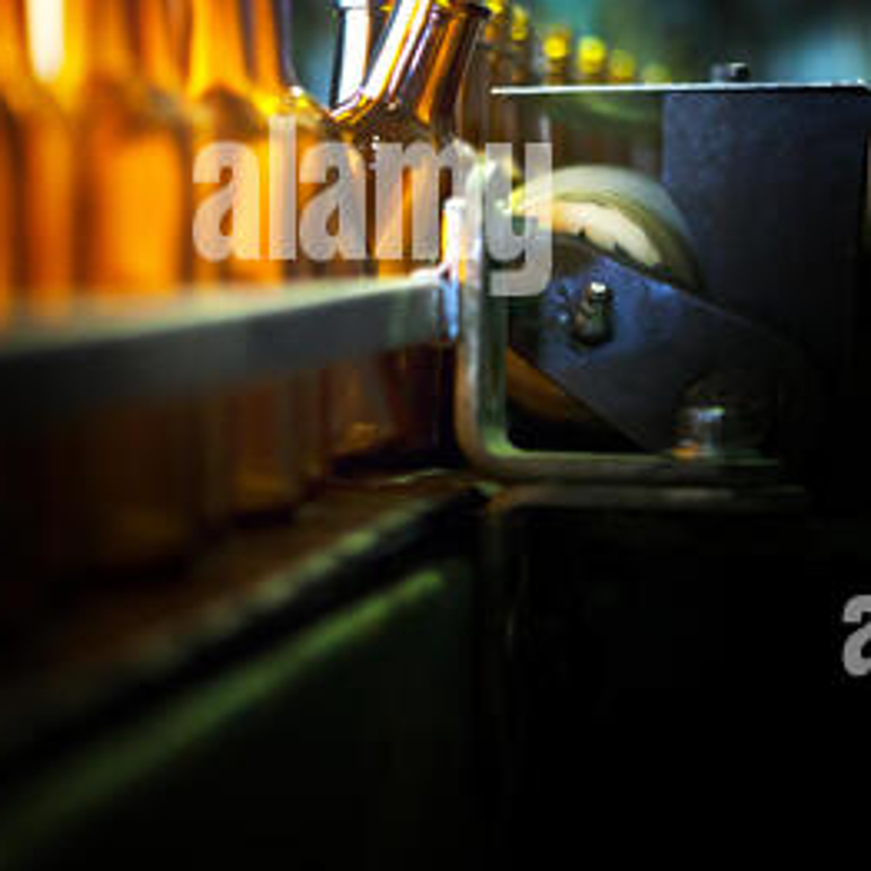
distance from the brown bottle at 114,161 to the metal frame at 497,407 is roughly two hundred thirty-seven millimetres
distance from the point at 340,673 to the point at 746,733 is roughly two hundred one millimetres
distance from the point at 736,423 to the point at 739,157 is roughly one hundred four millimetres
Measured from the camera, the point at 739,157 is nine hundred seventy-nine millimetres away.
